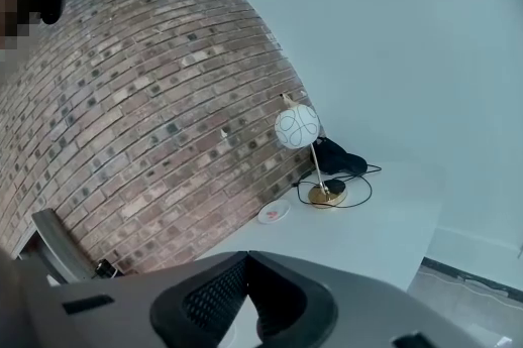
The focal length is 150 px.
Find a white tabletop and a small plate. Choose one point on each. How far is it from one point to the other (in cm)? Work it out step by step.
White tabletop: pixel (364, 234), depth ~ 33.1 cm
Small plate: pixel (273, 213), depth ~ 64.1 cm
Gap across the image ~ 20.0 cm
Depth gap = 64.1 - 33.1 = 31.0 cm
Straight-line distance = sqrt(gap across the image**2 + depth gap**2) = sqrt(20.0**2 + 31.0**2) = 36.9 cm
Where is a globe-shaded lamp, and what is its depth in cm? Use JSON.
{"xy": [300, 129], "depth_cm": 38.1}
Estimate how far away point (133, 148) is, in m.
0.506
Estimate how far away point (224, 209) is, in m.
0.657
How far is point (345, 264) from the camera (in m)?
0.296
